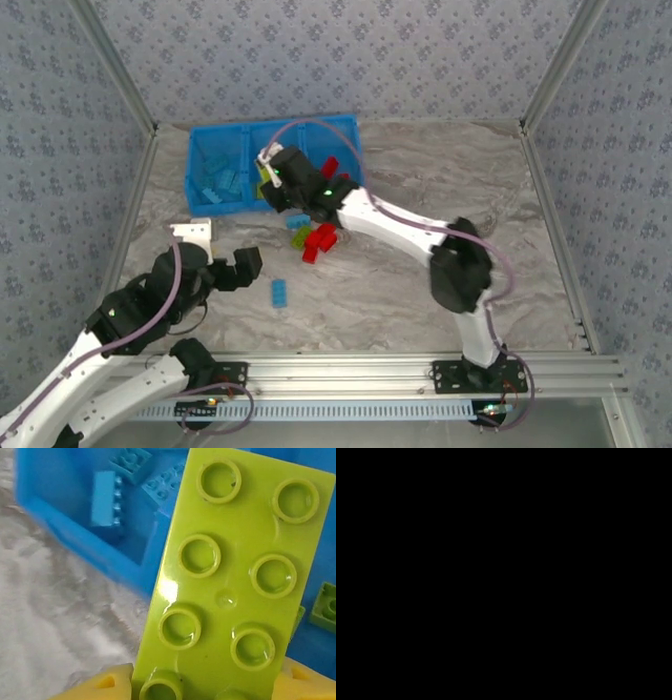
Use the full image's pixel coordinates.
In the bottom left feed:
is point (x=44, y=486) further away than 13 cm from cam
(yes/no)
Yes.
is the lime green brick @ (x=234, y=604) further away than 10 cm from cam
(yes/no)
No.
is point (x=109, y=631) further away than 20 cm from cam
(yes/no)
Yes.
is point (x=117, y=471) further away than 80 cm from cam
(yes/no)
No.
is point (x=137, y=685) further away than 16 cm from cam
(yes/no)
No.
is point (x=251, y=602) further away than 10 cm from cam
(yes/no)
No.
